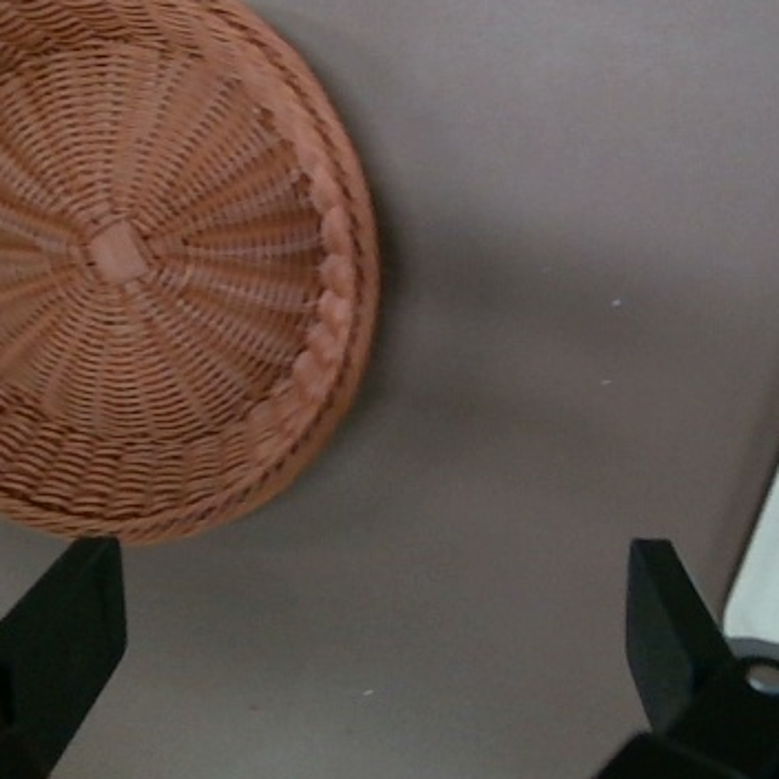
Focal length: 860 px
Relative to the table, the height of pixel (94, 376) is 17 mm.
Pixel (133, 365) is 17 mm above the table.
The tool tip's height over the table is 289 mm.
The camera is 436 mm above the table.
